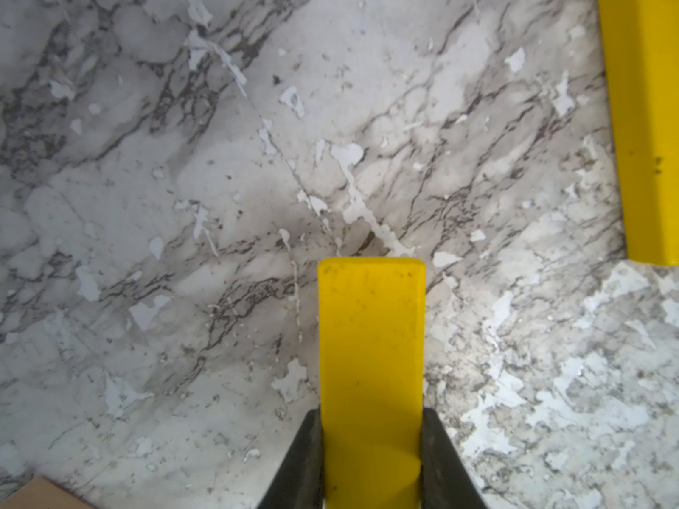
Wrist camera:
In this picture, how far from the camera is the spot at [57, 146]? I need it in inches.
Close to 4.4 in.
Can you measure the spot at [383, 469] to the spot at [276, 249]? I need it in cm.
roughly 7.4 cm
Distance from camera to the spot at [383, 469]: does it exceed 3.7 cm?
yes
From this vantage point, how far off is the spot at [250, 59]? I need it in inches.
About 4.0 in.
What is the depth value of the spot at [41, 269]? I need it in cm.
About 11.8 cm from the camera.
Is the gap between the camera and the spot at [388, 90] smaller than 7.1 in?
yes
